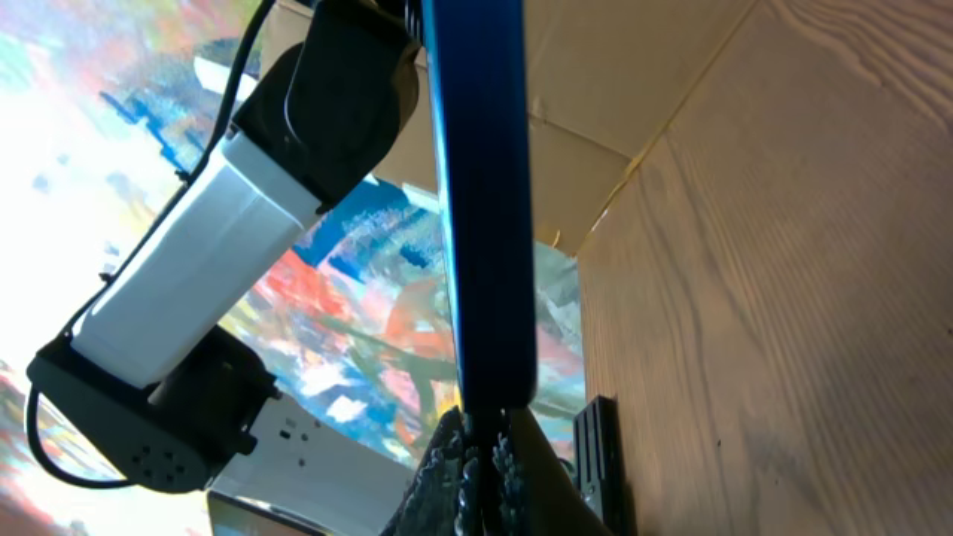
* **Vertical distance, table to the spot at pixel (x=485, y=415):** 27.5cm.
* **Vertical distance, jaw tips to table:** 27.1cm.
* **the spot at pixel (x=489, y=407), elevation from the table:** 27.5cm.
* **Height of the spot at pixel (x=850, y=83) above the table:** 0.0cm.
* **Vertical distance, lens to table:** 29.8cm.
